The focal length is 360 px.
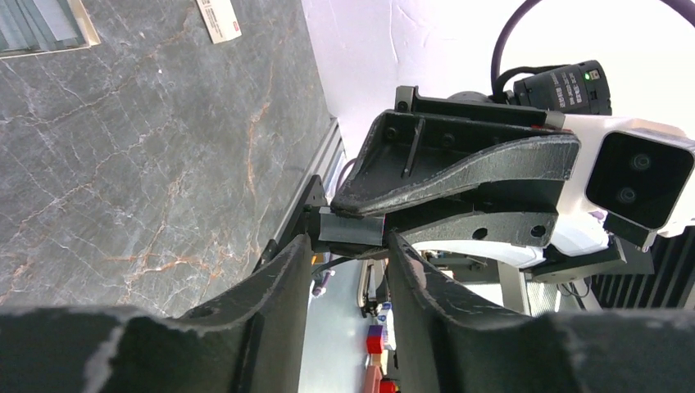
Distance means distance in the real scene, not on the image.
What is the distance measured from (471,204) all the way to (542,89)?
12.1cm

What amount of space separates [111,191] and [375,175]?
0.155 meters

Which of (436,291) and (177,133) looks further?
(177,133)

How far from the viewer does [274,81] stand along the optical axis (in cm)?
43.8

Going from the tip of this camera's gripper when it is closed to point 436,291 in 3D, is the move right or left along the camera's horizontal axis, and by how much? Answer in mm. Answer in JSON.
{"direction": "right", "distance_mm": 22}

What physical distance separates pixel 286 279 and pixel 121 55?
20.7 centimetres

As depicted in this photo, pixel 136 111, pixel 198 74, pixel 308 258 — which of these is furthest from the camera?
pixel 198 74

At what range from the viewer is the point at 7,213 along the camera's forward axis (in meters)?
0.153

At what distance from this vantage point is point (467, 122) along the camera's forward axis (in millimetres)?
182

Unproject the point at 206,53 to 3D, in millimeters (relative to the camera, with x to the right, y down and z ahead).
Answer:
(-126, -125, 304)

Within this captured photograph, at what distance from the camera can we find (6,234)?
151 millimetres

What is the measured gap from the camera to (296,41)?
528 mm

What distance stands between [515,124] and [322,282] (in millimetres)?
393

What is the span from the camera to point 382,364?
2.654 ft

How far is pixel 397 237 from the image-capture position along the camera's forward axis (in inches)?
5.32

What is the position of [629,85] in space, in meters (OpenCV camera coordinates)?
(0.468, -0.190, 0.594)

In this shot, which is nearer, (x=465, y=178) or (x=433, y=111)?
(x=465, y=178)

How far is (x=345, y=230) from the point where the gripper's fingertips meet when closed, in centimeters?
0.8

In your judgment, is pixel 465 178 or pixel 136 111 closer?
pixel 465 178

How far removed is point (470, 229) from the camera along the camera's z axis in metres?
0.178

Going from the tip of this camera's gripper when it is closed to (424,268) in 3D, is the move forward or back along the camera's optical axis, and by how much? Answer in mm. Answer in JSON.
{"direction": "back", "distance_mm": 45}

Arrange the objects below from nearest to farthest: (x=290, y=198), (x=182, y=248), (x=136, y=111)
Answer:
(x=136, y=111) < (x=182, y=248) < (x=290, y=198)

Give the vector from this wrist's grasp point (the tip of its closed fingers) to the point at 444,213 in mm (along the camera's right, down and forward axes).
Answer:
(46, -11, 20)

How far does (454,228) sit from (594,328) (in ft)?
0.460

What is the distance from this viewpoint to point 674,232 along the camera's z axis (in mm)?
175

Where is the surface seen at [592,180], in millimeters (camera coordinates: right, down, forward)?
(130, -9, 190)
